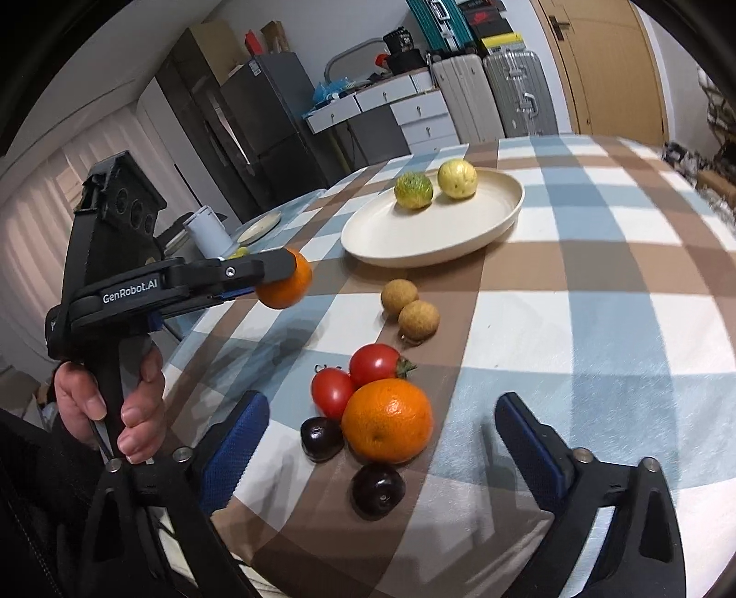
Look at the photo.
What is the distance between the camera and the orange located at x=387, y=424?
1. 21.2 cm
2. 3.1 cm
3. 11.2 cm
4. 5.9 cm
3. 11.2 cm
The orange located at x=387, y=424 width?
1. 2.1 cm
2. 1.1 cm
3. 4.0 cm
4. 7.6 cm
3. 4.0 cm
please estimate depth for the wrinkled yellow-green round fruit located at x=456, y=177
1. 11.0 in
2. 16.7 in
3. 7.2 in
1. 11.0 in
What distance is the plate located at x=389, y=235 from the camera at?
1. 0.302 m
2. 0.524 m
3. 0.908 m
1. 0.302 m
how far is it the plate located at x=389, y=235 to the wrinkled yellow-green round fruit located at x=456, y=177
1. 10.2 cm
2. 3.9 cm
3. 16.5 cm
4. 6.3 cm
1. 10.2 cm
